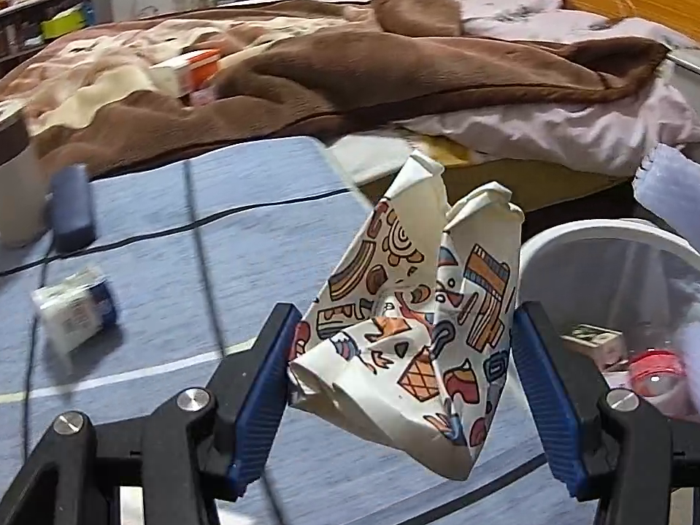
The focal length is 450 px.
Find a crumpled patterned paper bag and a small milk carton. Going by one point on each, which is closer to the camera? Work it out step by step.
Crumpled patterned paper bag: at (412, 336), depth: about 9.5 cm
Small milk carton: at (73, 311), depth: about 23.2 cm
Comparison: 9.5 < 23.2
Closer: crumpled patterned paper bag
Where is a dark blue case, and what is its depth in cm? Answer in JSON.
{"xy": [73, 205], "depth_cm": 36.0}
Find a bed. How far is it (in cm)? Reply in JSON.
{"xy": [412, 74], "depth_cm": 74.6}
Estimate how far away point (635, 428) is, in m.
0.064
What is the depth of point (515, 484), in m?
0.201
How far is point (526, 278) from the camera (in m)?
0.354
